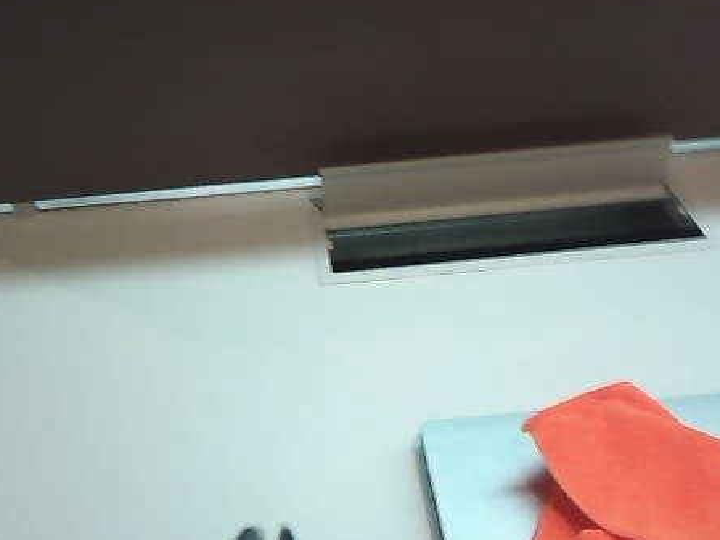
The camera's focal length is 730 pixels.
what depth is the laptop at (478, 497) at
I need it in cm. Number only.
51.0
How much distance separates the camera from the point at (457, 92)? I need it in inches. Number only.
29.0
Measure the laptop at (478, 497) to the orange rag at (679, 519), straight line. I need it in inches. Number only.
5.0
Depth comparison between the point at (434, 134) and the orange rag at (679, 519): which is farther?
point at (434, 134)
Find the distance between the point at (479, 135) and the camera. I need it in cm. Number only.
78.1
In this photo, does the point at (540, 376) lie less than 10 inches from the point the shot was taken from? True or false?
false
